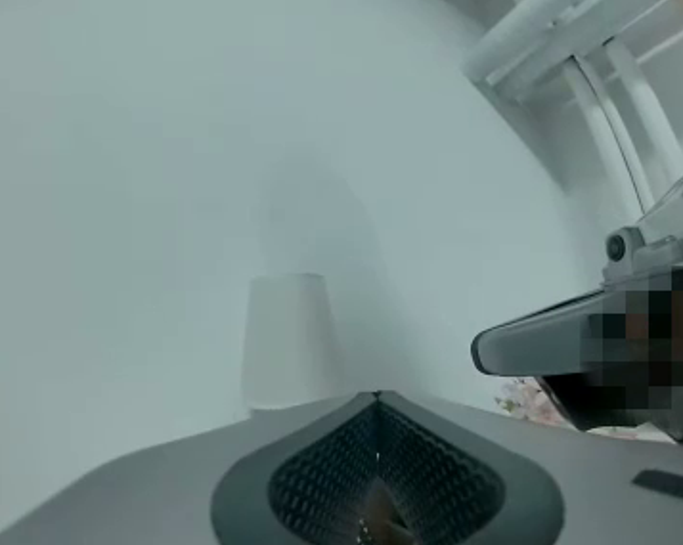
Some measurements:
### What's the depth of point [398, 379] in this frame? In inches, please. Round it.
23 in

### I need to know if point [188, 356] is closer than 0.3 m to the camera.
no

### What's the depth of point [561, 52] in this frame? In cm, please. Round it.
76 cm

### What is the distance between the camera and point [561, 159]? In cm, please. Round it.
109 cm

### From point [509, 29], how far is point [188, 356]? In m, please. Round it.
1.42 m

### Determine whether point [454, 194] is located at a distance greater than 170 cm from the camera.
no

